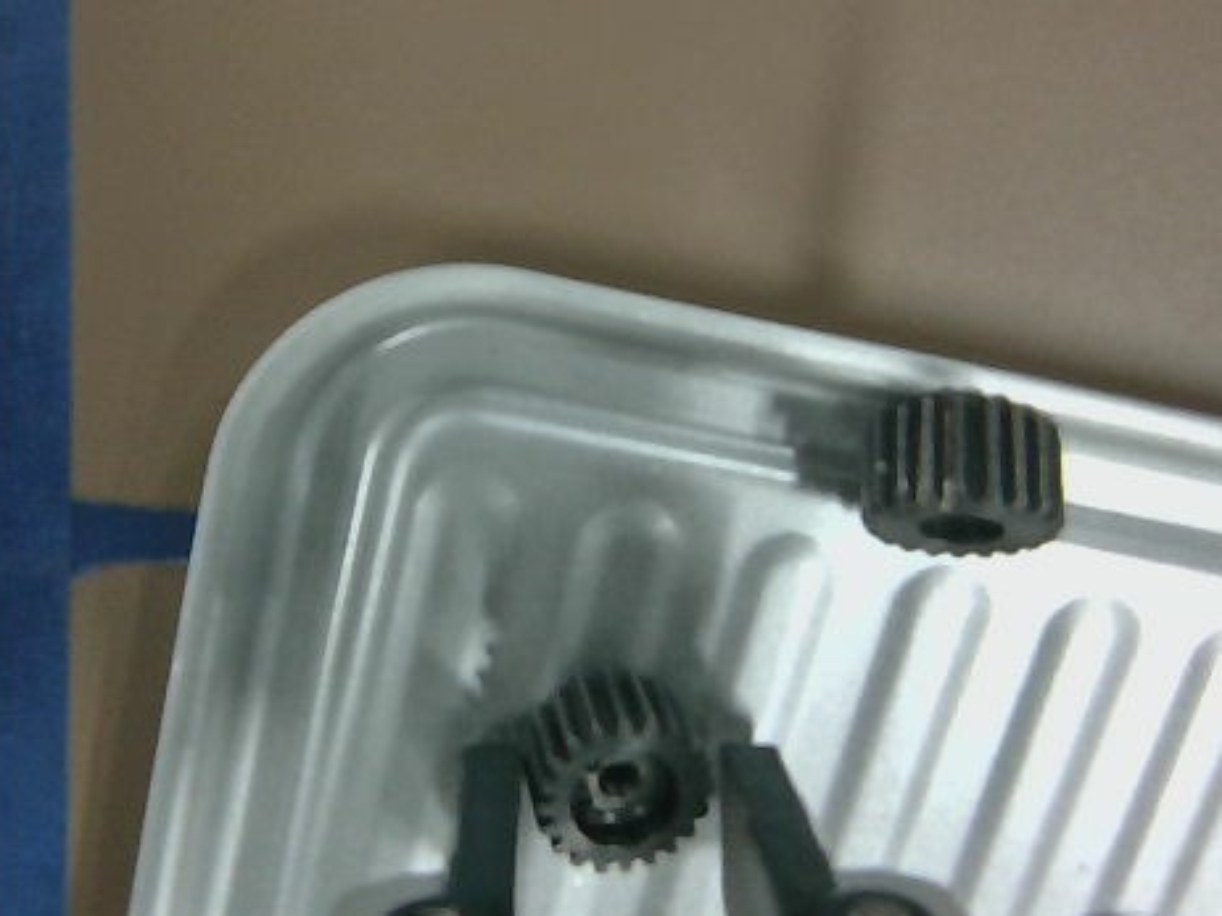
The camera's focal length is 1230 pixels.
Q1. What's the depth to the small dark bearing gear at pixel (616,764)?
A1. 14.9 centimeters.

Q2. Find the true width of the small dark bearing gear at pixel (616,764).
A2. 2.0 centimeters.

